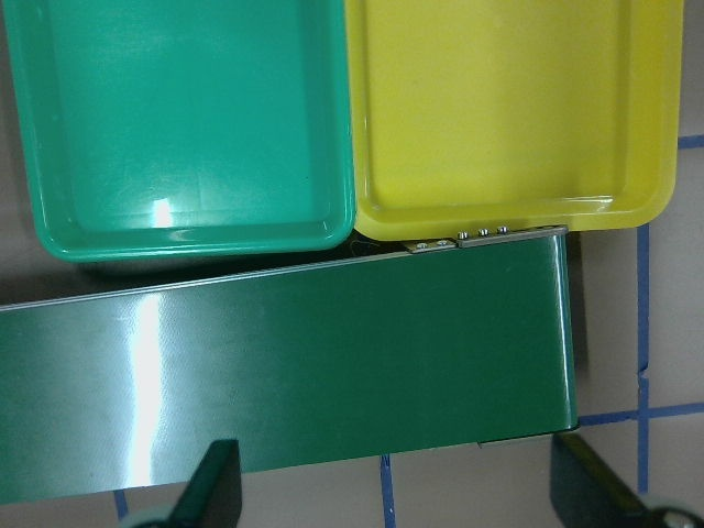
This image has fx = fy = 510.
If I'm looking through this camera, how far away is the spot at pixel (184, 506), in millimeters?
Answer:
about 112 mm
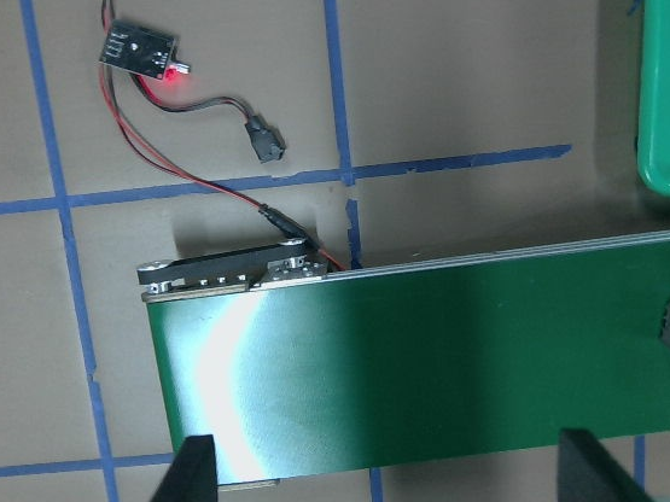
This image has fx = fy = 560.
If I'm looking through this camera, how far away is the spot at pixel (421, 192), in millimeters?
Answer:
about 465 mm
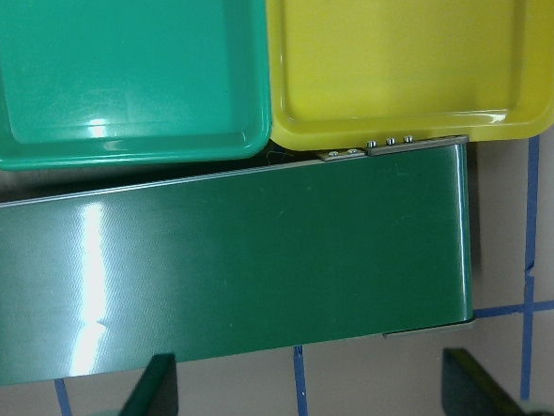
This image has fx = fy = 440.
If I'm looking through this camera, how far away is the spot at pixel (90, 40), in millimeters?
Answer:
about 369 mm
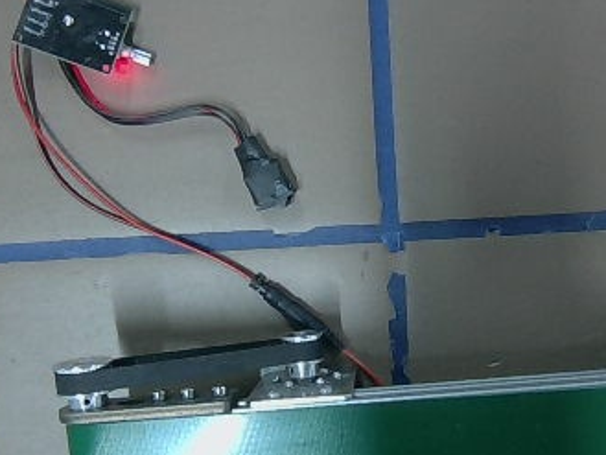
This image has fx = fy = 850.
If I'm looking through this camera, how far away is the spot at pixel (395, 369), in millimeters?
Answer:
about 453 mm
